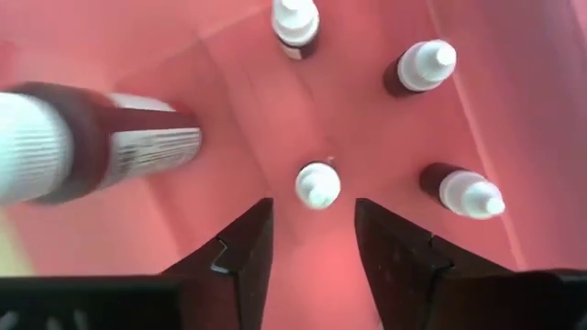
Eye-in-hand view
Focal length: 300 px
Imagine a barrier running down the right edge of the frame. Which would be nearer to it sideways, the larger dark-red bottle seen at <101, 150> or the small white-capped bottle seen at <317, 184>?
A: the small white-capped bottle
B: the larger dark-red bottle
A: the small white-capped bottle
Which direction, left or right, would the small white-capped bottle seen at <317, 184> need to go to end up on the other side of the larger dark-red bottle seen at <101, 150> as seen by the camera?
A: left
B: right
A: left
